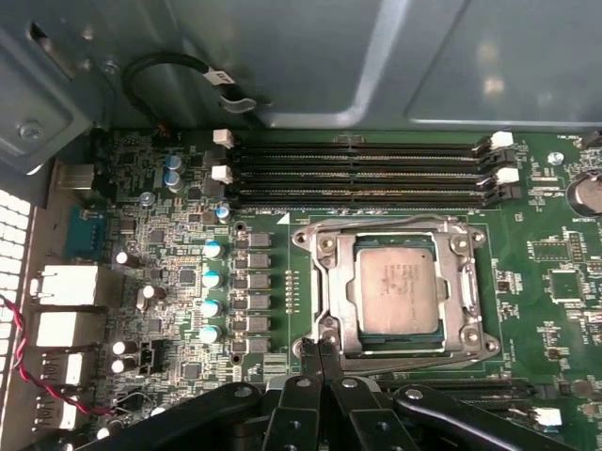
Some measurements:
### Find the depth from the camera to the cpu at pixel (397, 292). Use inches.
7 inches

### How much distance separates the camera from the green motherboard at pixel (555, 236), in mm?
203 millimeters

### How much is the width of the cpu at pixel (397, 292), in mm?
41 millimeters

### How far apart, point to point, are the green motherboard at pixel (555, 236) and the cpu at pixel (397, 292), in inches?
4 inches

